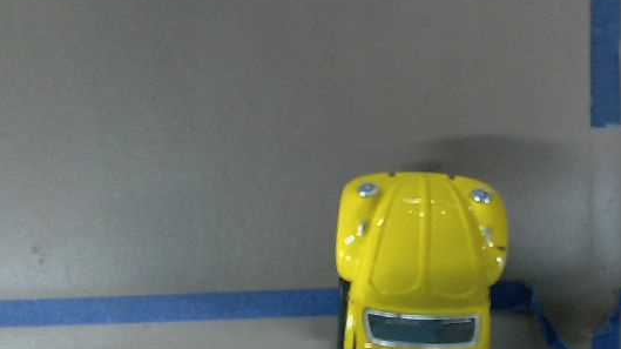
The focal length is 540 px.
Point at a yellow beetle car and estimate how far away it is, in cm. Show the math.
Pixel: (416, 319)
Edges: (345, 322), (488, 322)
Size in the image = 488 - 345 = 143 px
Physical size ~ 3.8 cm
Depth = focal length * physical size / size in the image = 540 * 3.8 / 143 = 14.3 cm
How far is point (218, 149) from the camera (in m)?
0.190
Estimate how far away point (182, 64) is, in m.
0.187
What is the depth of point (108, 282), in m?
0.198
